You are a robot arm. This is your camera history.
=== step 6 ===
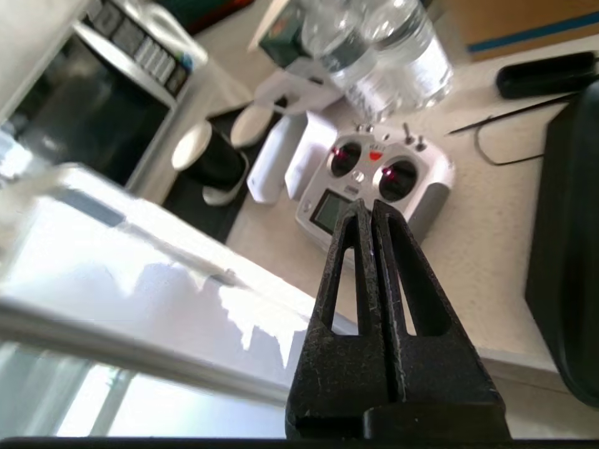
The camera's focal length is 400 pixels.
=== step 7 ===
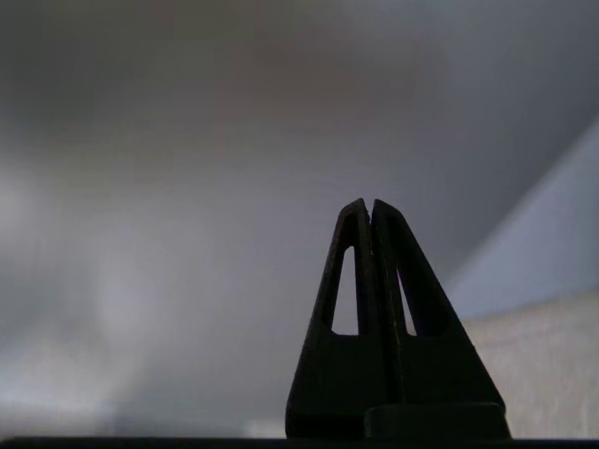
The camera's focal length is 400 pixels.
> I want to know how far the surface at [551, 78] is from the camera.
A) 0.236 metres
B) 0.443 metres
B
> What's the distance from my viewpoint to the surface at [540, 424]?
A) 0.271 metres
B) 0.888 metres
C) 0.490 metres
B
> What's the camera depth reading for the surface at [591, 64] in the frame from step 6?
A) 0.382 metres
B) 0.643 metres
A
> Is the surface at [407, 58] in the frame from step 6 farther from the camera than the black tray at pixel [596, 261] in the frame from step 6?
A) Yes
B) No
A
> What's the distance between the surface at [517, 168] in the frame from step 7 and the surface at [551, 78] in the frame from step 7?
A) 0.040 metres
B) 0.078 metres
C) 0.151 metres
C
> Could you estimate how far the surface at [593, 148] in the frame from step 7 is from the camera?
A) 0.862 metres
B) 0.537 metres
B
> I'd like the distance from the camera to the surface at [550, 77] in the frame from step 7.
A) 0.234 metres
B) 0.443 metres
B
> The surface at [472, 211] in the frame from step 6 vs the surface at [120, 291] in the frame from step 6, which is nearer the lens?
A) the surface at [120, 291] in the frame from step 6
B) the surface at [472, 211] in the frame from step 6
A
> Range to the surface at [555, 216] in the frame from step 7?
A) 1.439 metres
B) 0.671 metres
B
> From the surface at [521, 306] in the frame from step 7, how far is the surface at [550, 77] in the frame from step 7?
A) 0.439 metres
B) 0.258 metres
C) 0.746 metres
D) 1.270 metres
C
